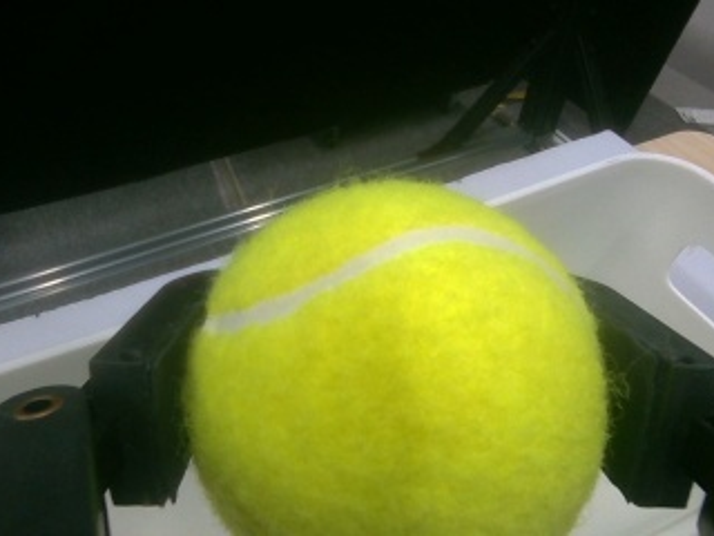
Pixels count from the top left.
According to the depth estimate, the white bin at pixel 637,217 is 0.19 metres from the camera.
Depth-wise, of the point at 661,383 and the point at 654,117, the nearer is the point at 661,383.
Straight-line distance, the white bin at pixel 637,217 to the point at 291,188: 1.19 metres.
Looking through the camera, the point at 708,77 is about 1.69 metres away.
